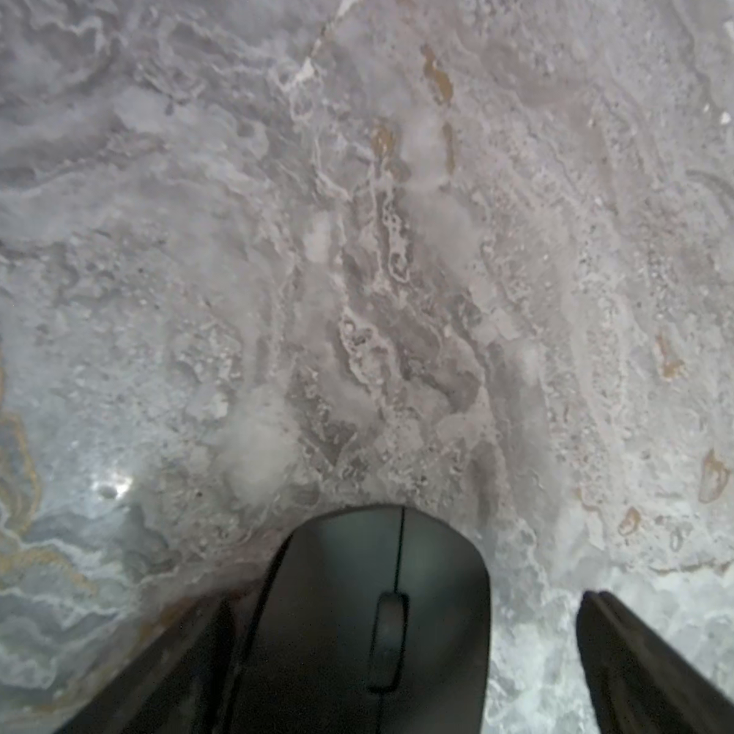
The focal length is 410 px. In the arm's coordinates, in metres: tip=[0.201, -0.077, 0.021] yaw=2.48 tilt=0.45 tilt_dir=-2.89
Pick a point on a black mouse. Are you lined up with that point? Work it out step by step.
Black mouse: pixel (368, 635)
Going straight down, the gripper lands at: (405, 607)
Error right in the picture ≈ -0.009 m
Error up in the picture ≈ 0.000 m
Picture right, in the arm's axes = (cos(yaw), sin(yaw)) = (cos(2.48), sin(2.48)) = (-0.789, 0.614)
Picture up, in the arm's axes = (-sin(yaw), cos(yaw)) = (-0.614, -0.789)
Move = error right × picture right + error up × picture up = -0.009 × (-0.789, 0.614) + 0.000 × (-0.614, -0.789) = (0.007, -0.006) m
Goal = tip + move = (0.201, -0.077) + (0.007, -0.006) = (0.208, -0.083) m
Distance to move = √(0.007² + (-0.006)²) = 0.009 m
Lined up (within 0.02 m)? 0.009 < 0.02, so yes
